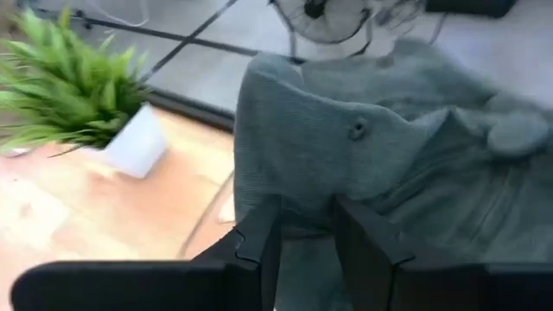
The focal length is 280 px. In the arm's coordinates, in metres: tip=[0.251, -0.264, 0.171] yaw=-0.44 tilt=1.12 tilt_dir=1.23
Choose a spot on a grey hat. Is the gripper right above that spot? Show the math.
Grey hat: pixel (346, 148)
Going straight down, the gripper lands at: (304, 205)
Error right in the picture ≈ 0.019 m
Error up in the picture ≈ 0.018 m
Picture right, in the arm's axes = (cos(yaw), sin(yaw)) = (cos(-0.44), sin(-0.44)) = (0.905, -0.426)
Picture up, in the arm's axes = (-sin(yaw), cos(yaw)) = (0.426, 0.905)
Move = error right · picture right + error up · picture up = 0.019 · (0.905, -0.426) + 0.018 · (0.426, 0.905) = (0.025, 0.008) m
New position = tip + move = (0.251, -0.264) + (0.025, 0.008) = (0.276, -0.256) m
Distance to move = √(0.025² + 0.008²) = 0.026 m
Lined up (within 0.02 m)? 0.026 ≥ 0.02, so no
